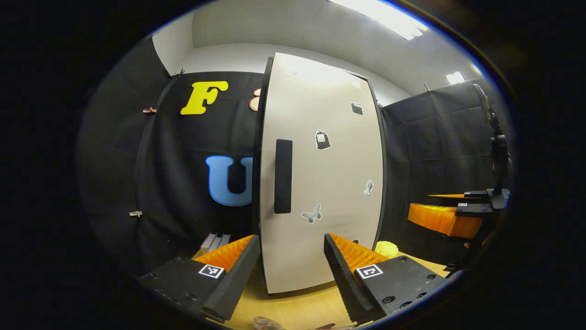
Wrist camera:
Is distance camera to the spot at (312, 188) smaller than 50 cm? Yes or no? Yes
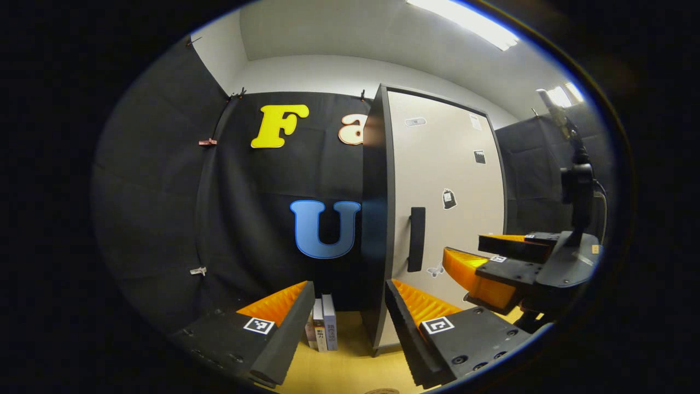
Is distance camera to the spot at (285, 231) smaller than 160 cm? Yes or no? Yes
